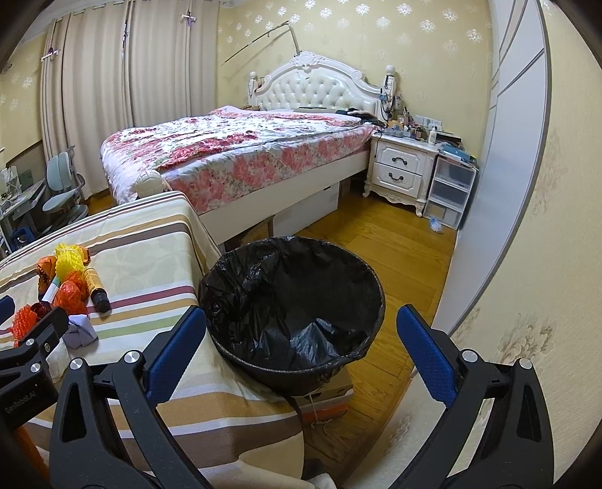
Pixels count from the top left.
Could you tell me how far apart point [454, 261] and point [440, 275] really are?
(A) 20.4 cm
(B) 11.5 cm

(B) 11.5 cm

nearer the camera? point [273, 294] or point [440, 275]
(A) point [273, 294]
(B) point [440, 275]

(A) point [273, 294]

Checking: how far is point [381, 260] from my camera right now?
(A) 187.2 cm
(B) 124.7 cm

(B) 124.7 cm

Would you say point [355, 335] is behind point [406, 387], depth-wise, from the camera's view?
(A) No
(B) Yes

(A) No

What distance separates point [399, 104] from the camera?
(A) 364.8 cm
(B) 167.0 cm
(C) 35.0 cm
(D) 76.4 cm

(B) 167.0 cm

